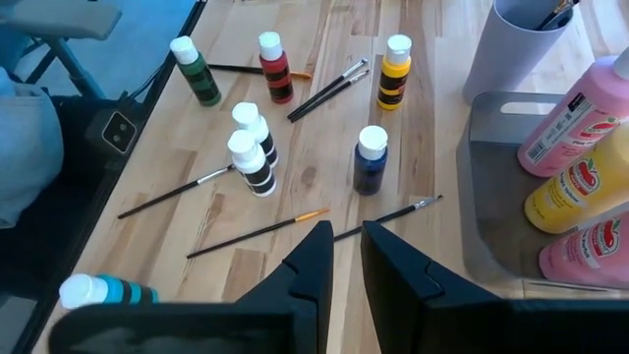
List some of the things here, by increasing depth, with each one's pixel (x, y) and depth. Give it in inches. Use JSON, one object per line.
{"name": "pink paint bottle", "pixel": [598, 255], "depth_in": 9.6}
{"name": "yellow paint bottle", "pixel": [597, 182], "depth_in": 9.9}
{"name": "turquoise paint bottle", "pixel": [80, 289], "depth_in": 10.0}
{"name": "pink paint bottle", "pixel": [598, 102], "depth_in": 10.4}
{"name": "dark blue paint bottle", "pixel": [371, 151], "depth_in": 11.7}
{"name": "white paint bottle", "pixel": [250, 159], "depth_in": 12.5}
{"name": "white paint bottle", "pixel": [247, 116], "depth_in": 12.6}
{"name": "gray cup", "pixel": [510, 45], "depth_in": 12.8}
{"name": "yellow paint bottle", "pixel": [397, 62], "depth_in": 14.2}
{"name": "thin black paintbrush", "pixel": [422, 204], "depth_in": 14.4}
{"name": "gray plastic tray", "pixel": [493, 188], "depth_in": 14.5}
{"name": "red paint bottle", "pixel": [273, 60], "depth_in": 15.1}
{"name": "green paint bottle", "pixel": [192, 64], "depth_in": 15.4}
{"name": "gray chair", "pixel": [52, 22], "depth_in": 26.5}

